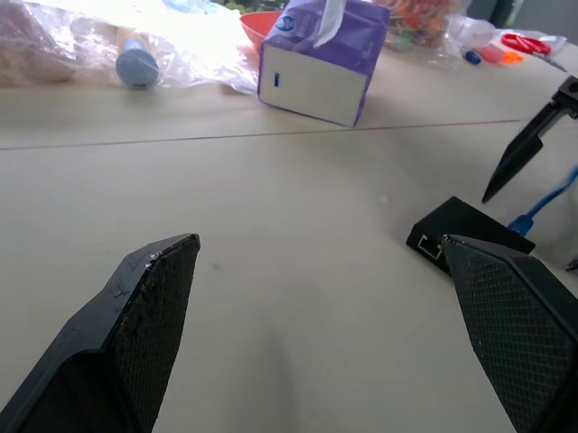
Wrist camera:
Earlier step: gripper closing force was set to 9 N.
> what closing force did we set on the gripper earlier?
It was set to 9 N.
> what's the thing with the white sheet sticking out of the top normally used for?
It dispenses tissues for wiping hands, faces or small spills.
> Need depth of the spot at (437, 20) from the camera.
Roughly 458 mm from the viewpoint.
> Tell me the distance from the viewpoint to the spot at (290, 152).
Close to 253 mm.
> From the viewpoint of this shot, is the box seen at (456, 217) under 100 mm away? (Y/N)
N
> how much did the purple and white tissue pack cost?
Can't tell the price from the photo.
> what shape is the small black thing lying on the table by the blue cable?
a flat rectangular box
